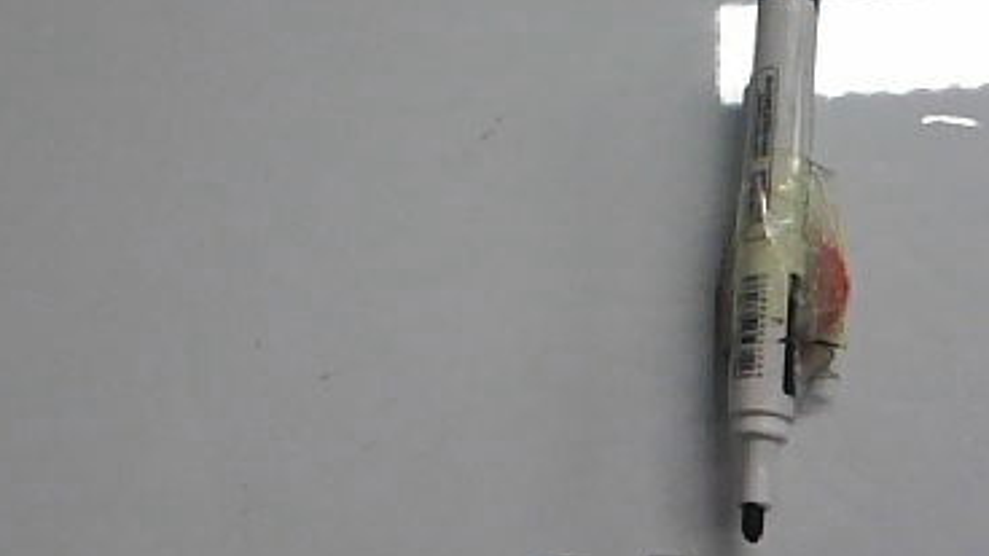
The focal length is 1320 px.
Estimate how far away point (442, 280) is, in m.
0.32
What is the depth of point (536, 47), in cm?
34.2
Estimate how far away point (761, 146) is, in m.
0.30
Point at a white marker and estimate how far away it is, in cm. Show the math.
Location: (769, 253)
Edge pixels: (733, 253), (808, 256)
Apparent span = sqrt((808 - 733)^2 + (256 - 253)^2) = 75 px
Actual span: about 1.7 cm
Depth = focal length * actual span / apparent span = 1320 * 1.7 / 75 = 29.9 cm
